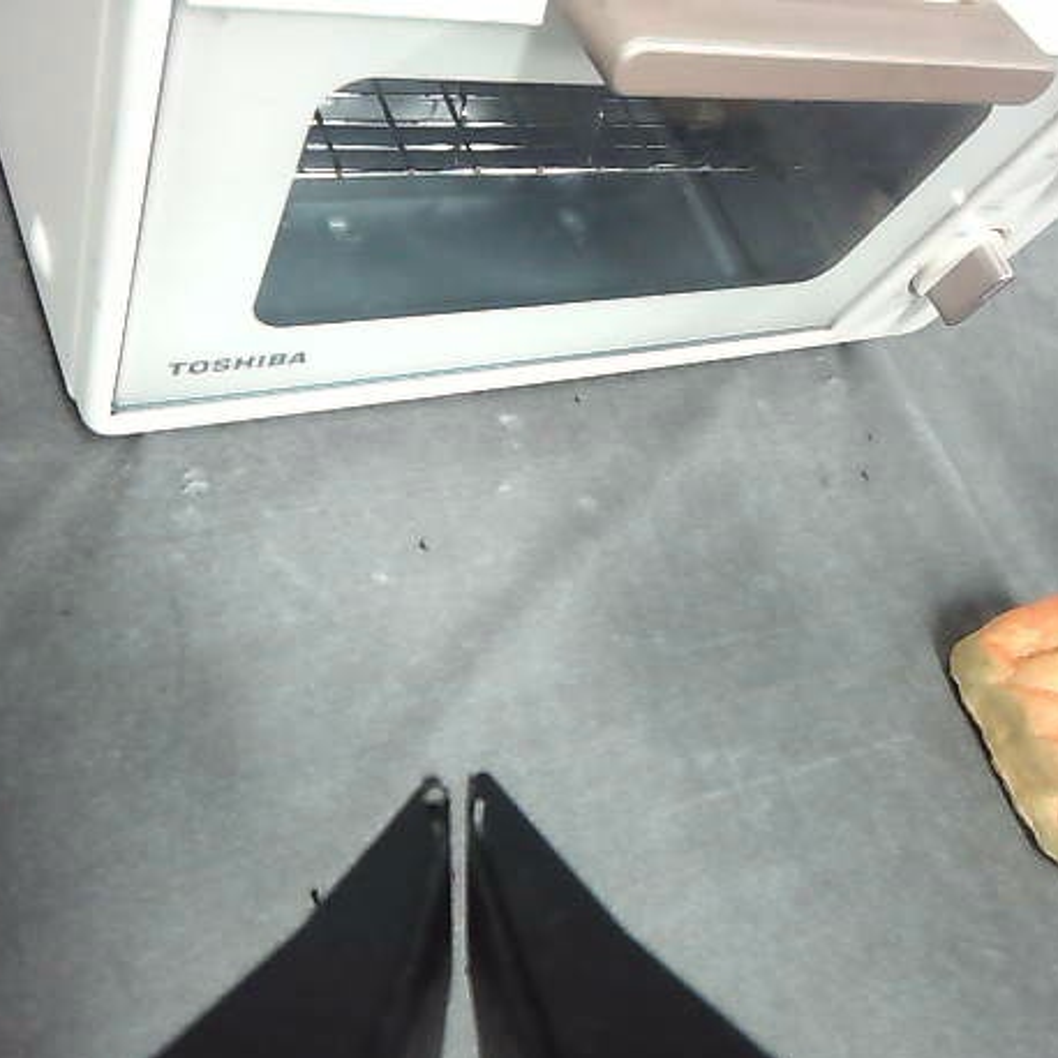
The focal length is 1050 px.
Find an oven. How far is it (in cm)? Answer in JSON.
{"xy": [677, 232], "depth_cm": 45.6}
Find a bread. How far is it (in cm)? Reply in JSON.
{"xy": [1040, 687], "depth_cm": 39.5}
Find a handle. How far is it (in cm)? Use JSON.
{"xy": [892, 51], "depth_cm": 23.2}
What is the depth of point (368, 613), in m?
0.344
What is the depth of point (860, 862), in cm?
37.2
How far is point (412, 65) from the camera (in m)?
0.218
